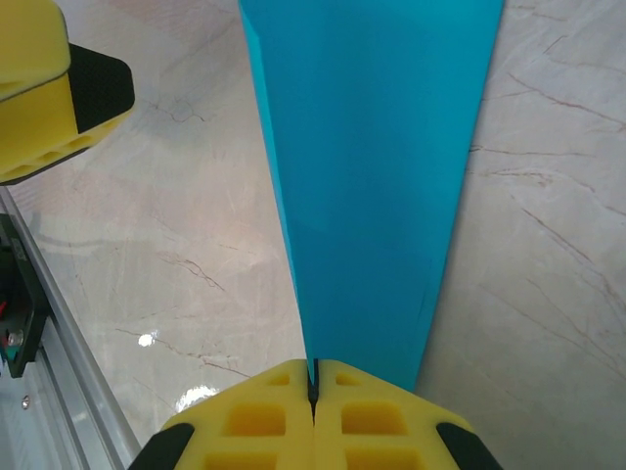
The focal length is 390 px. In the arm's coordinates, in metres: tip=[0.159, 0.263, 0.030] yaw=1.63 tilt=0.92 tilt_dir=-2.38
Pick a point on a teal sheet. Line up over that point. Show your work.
Teal sheet: at (368, 85)
Where the gripper would land: (365, 370)
Gap right in the picture ≈ 0.011 m
Gap up in the picture ≈ 0.081 m
Picture right, in the arm's axes = (cos(yaw), sin(yaw)) = (cos(1.63), sin(1.63)) = (-0.059, 0.998)
Picture up, in the arm's axes = (-sin(yaw), cos(yaw)) = (-0.998, -0.059)
Move = gap right * picture right + gap up * picture up = 0.011 * (-0.059, 0.998) + 0.081 * (-0.998, -0.059) = (-0.081, 0.006) m
Goal = tip + move = (0.159, 0.263) + (-0.081, 0.006) = (0.078, 0.269) m
Distance to move = sqrt((-0.081)^2 + 0.006^2) = 0.081 m
Already lined up (within 0.02 m)? 0.081 >= 0.02, so no
